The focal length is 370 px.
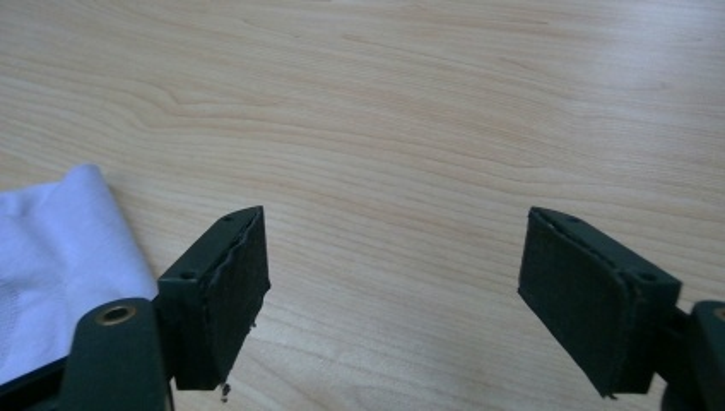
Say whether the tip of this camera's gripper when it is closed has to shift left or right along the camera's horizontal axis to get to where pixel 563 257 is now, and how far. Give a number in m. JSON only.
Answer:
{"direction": "right", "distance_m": 0.034}

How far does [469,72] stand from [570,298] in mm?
196

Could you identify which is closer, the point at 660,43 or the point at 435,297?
the point at 435,297

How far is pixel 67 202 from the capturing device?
16.7cm

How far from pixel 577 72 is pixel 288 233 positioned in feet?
0.675

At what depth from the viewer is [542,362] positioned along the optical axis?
131 mm

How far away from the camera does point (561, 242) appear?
0.261 feet

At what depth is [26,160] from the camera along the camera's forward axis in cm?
21.5

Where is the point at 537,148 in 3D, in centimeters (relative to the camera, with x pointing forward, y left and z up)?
(19.5, -9.3, 3.0)

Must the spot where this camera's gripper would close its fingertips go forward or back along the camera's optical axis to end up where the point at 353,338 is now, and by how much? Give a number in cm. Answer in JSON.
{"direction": "forward", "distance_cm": 2.8}

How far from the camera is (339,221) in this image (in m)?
0.174

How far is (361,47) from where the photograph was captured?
26.8 centimetres

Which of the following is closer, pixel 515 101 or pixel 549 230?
pixel 549 230

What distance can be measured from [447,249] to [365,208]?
0.141 ft

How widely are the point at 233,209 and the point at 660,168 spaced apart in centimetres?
21.2

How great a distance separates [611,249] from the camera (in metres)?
0.072

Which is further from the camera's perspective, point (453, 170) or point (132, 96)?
point (132, 96)

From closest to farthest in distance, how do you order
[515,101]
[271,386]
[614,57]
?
[271,386] → [515,101] → [614,57]

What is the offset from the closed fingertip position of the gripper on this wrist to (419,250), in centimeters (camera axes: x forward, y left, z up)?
(4.9, -1.6, -1.3)

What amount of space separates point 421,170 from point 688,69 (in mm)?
188

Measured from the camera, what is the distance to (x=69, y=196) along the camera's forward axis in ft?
0.551

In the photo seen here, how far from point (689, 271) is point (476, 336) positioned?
0.304ft

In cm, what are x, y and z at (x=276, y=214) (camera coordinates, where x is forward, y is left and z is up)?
(17.9, 4.1, -0.5)

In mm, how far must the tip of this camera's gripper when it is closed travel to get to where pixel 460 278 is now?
56

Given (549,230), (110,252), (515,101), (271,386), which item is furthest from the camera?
(515,101)

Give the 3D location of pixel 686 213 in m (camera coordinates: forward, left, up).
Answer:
(0.165, -0.145, -0.004)

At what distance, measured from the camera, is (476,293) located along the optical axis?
0.148m
